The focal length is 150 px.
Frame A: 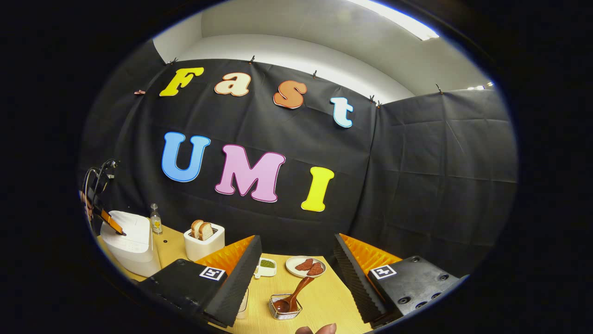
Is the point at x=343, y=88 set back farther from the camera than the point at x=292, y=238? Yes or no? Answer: yes
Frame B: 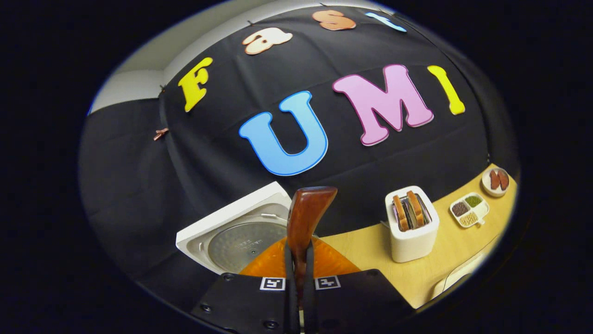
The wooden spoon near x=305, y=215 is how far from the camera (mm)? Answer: approximately 98 mm
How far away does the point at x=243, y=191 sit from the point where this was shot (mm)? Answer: approximately 641 mm
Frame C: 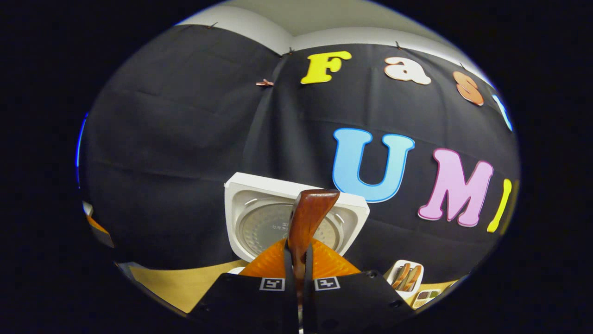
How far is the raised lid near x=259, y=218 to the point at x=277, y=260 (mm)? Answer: approximately 167 mm
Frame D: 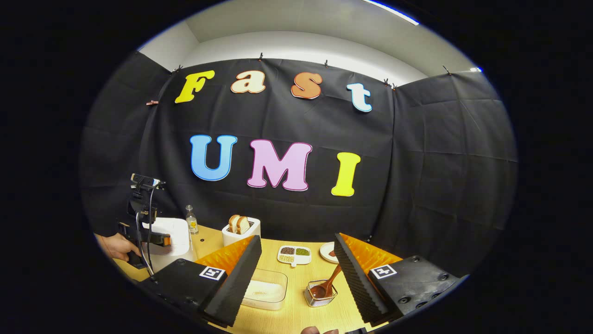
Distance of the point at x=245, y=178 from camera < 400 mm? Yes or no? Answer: no
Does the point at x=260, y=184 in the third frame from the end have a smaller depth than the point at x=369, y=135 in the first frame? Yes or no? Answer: yes
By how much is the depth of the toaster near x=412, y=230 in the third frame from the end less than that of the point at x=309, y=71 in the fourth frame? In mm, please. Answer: 604 mm
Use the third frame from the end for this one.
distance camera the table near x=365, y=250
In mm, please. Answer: approximately 405 mm
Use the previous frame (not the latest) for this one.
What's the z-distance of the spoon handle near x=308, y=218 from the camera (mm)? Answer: approximately 102 mm
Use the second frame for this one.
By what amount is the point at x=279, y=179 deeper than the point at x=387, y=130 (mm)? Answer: approximately 168 mm
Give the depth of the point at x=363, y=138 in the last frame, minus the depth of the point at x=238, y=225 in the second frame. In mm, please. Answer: 683 mm
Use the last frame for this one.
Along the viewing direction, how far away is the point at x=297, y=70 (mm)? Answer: approximately 825 mm
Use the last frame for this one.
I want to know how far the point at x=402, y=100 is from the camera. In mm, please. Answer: approximately 839 mm
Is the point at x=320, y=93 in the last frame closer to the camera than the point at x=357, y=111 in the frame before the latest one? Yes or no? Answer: no
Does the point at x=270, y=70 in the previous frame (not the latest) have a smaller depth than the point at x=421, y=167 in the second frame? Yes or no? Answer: no
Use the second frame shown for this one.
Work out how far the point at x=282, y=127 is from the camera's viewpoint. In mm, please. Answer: approximately 560 mm
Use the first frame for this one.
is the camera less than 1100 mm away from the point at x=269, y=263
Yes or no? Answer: yes
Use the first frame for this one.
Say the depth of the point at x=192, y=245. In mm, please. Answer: approximately 393 mm
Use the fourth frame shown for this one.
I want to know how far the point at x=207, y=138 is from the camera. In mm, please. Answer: approximately 792 mm
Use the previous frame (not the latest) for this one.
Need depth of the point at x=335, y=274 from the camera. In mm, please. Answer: approximately 70 mm
